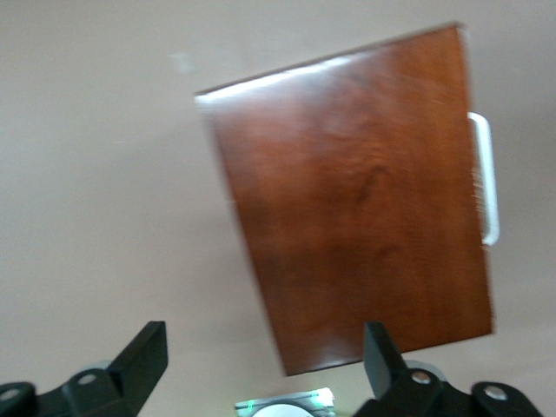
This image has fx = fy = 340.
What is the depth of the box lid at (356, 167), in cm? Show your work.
True size ≈ 34.3 cm
Endpoints: (326, 57), (406, 352)
Apparent size = √((406 − 326)² + (352 − 57)²) = 306 px
Depth = focal length × true size / apparent size = 340 × 34.3 / 306 = 38.1 cm
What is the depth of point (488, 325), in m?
0.390
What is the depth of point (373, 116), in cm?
32.9
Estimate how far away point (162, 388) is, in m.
0.673
